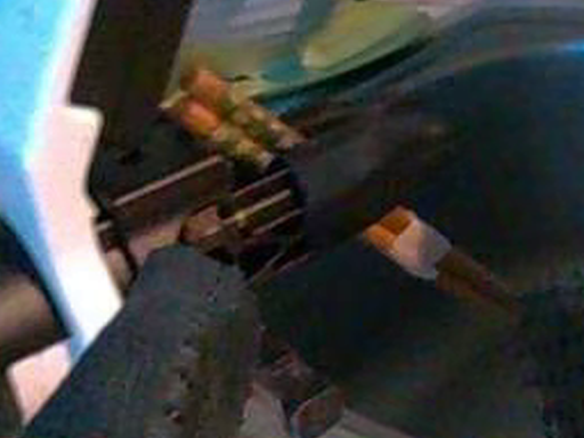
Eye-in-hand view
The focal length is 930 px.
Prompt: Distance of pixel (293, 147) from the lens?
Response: Somewhere near 224 mm.

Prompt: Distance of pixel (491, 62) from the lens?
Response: Somewhere near 541 mm.

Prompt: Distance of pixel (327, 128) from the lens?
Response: Somewhere near 235 mm.

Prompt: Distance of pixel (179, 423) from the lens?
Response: Somewhere near 71 mm.

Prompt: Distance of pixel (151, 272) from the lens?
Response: Somewhere near 95 mm.

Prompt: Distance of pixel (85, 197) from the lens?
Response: Somewhere near 174 mm.

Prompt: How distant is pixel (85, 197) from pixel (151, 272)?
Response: Around 84 mm, point to point.

